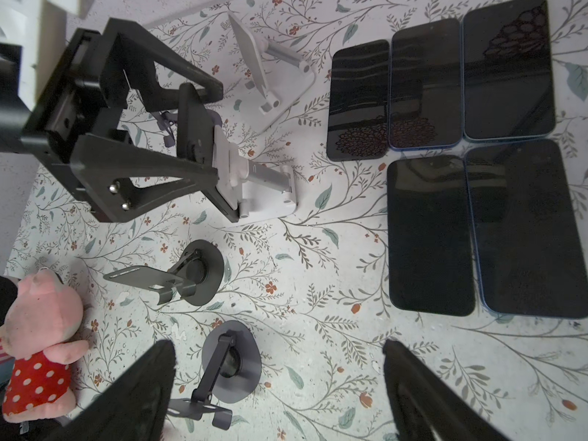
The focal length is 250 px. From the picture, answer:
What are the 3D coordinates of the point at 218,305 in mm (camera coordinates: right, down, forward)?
(-102, 106, 327)

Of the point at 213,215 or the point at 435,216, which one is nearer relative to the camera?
the point at 435,216

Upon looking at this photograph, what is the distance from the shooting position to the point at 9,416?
1.067 ft

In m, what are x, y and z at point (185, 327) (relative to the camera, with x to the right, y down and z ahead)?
(-0.152, 0.138, 0.337)

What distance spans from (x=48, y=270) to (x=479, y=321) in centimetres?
56.3

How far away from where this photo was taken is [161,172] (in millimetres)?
150

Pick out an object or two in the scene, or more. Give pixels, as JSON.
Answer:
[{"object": "white folding phone stand", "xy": [264, 191]}]

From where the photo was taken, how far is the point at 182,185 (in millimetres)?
171

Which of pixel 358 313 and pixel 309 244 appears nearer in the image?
pixel 358 313

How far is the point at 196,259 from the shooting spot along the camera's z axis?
13.41 inches

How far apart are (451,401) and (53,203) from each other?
0.723m

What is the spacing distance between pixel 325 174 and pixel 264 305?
17.1 centimetres

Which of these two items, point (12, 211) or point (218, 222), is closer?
point (218, 222)

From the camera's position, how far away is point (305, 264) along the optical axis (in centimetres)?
29.9

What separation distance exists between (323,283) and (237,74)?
33.9 centimetres

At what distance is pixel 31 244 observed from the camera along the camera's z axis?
50.8cm

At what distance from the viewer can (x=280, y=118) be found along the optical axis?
0.350m

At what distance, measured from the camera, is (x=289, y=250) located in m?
0.308
